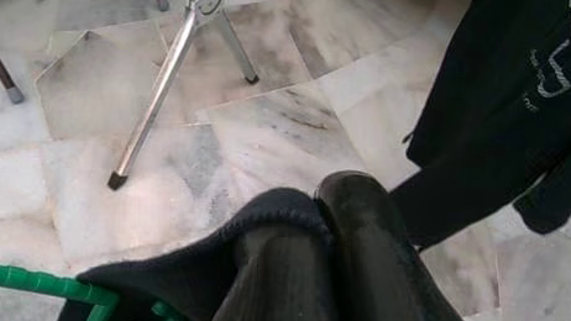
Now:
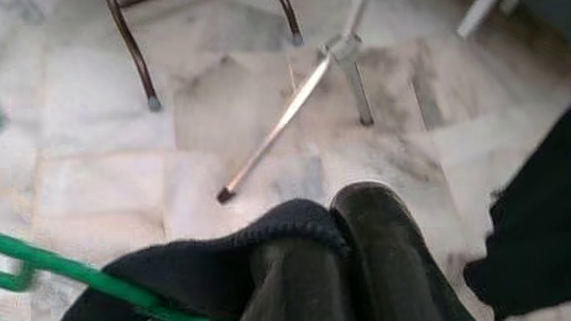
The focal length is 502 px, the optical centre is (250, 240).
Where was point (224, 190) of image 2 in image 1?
[114, 175]
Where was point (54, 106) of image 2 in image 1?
out of view
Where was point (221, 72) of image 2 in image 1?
[86, 50]
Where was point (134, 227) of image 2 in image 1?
[20, 235]
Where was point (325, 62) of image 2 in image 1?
[191, 17]
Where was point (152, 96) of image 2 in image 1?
[11, 87]
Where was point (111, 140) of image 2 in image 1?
out of view
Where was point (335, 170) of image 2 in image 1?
[229, 134]
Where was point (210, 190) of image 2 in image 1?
[99, 178]
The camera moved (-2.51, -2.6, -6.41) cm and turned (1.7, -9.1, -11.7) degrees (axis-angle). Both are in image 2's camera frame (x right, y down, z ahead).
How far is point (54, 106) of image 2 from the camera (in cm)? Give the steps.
Match in image 1: out of view, so can't triangulate
Depth by eye ≈ 108.4 cm
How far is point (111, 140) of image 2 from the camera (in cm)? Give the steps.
Match in image 1: out of view, so can't triangulate
Depth by eye ≈ 106.9 cm
